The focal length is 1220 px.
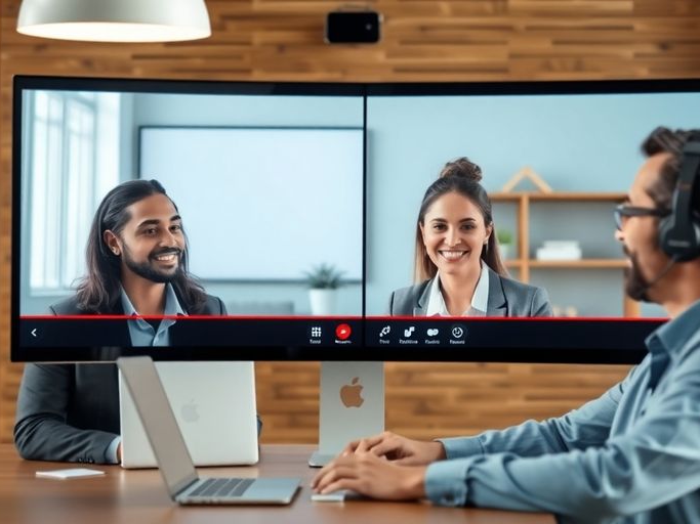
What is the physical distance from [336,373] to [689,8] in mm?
3537

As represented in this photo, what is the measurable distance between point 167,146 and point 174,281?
246 mm

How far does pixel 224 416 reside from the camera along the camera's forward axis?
7.31ft

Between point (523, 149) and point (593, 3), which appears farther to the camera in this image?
point (593, 3)

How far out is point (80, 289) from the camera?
87.2 inches

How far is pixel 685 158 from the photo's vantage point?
1712 mm

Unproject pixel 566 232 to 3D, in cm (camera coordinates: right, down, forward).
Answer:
(60, -8, 339)

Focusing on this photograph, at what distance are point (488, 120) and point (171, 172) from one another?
1.94 ft

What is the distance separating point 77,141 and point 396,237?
0.61m

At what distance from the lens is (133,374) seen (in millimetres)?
1842

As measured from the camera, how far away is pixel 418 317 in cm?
223

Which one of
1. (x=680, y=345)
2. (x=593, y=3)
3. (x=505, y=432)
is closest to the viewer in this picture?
(x=680, y=345)

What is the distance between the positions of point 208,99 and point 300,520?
2.96 feet

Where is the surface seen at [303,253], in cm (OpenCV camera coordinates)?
(-8, -2, 225)

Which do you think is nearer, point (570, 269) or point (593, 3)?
point (570, 269)

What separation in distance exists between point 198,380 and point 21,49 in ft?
11.8

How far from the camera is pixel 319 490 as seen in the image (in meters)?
1.83

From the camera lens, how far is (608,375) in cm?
522

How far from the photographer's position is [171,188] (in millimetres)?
2225

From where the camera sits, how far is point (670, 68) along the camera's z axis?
526 cm

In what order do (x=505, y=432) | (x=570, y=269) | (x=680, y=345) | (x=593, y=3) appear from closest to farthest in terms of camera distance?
(x=680, y=345)
(x=505, y=432)
(x=570, y=269)
(x=593, y=3)

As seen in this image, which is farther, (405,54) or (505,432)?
(405,54)

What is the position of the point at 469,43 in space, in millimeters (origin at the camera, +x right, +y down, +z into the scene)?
(520, -949, 5296)
